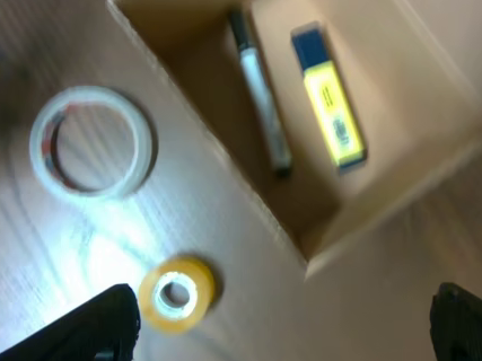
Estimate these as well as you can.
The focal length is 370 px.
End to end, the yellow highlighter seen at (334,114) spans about 11.7 cm.
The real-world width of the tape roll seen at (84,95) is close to 9.6 cm.
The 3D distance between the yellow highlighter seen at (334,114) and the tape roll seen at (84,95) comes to 20.1 cm.
